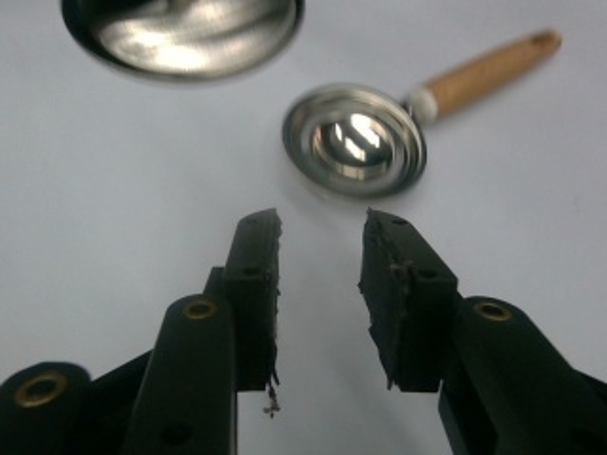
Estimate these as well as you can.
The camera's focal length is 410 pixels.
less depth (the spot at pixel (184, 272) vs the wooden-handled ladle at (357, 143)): the spot at pixel (184, 272)
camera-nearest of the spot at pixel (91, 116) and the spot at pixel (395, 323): the spot at pixel (395, 323)
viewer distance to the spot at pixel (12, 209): 182 mm
